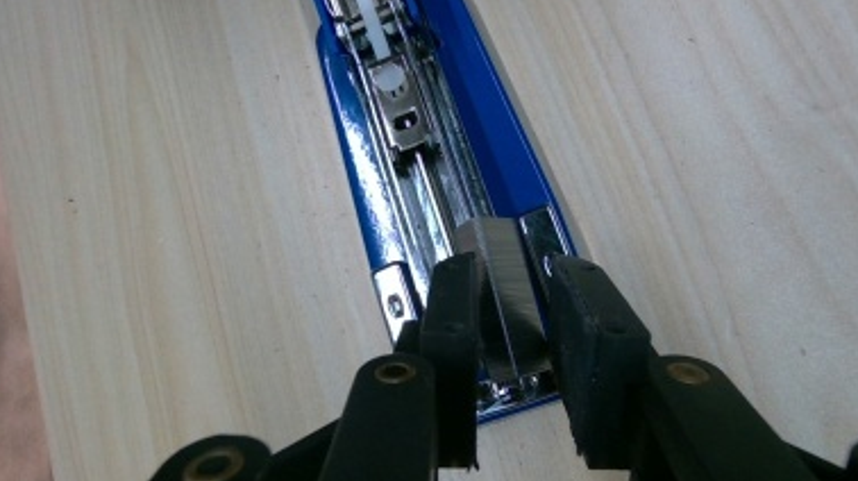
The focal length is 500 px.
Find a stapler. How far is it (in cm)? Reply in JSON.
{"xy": [450, 184], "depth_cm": 12.5}
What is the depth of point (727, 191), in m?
0.136
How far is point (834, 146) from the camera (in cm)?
13.2
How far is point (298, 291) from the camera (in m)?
0.159
